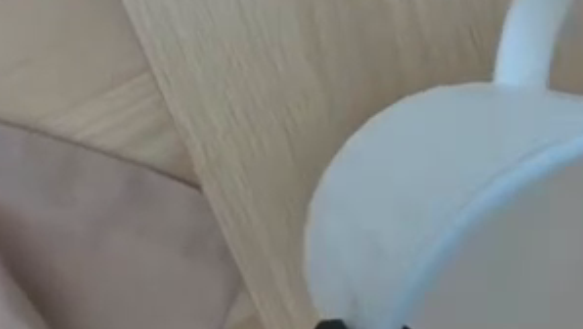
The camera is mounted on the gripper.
How far is point (x=261, y=108) from where the picture was taken, in m? Round it. 0.18
Estimate how far from the lens point (x=360, y=251) is. Answer in m. Round it. 0.11
Estimate the distance that separates point (x=261, y=108) and point (x=548, y=116). Answer in m. Round it. 0.09
depth of point (x=386, y=132)
Answer in m. Round it. 0.14
In this picture, how far from the camera is point (x=188, y=200), in m? Round it. 0.22
So is point (x=81, y=110) further from the camera than 0.3 meters, would you say? Answer yes or no. No.
